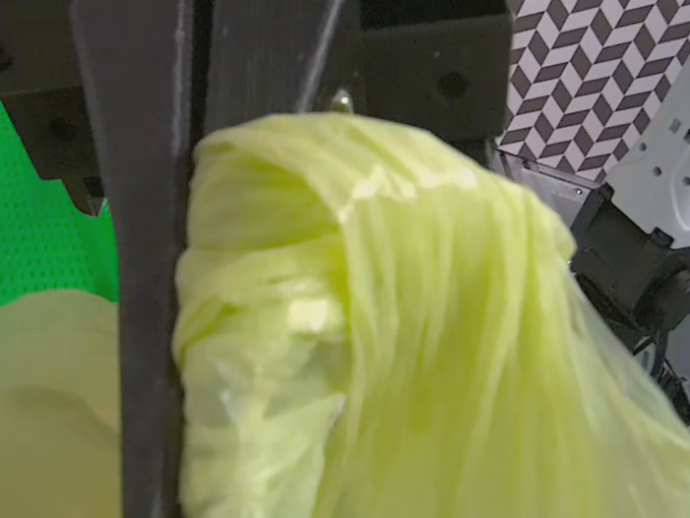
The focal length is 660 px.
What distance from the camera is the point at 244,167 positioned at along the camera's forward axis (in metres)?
0.079

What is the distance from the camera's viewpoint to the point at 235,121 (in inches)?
3.49

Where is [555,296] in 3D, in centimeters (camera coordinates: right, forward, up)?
(2.5, 8.9, -0.4)

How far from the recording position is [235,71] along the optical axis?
0.302ft

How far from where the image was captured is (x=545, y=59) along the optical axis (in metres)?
0.729

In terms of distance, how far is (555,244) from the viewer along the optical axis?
0.298 feet

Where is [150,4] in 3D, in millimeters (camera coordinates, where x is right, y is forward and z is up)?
(-30, 96, 37)

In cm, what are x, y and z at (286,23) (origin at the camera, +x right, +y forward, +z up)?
(-0.8, 9.5, 3.3)

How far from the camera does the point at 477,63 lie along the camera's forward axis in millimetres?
129

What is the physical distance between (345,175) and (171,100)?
31mm

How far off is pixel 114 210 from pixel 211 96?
21 mm

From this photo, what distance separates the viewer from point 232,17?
0.095m

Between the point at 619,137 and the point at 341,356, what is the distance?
784 mm

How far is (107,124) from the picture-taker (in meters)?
0.090

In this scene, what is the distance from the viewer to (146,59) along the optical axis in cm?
9.3
